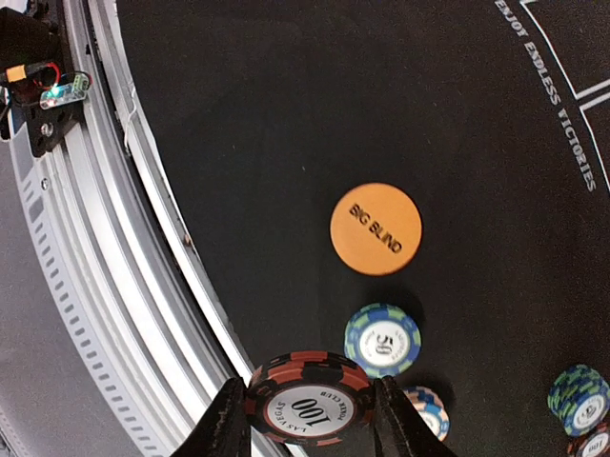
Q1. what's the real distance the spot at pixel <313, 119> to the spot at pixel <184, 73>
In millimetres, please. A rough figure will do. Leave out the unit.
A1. 91

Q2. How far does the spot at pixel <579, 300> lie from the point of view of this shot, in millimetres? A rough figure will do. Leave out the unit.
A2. 151

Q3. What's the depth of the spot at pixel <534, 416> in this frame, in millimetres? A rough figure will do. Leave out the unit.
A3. 162

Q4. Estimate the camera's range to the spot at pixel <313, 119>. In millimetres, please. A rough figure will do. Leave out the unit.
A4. 172

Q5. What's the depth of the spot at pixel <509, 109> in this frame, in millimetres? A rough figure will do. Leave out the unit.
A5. 151

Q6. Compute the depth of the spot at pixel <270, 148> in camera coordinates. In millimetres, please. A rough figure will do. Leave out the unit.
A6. 178

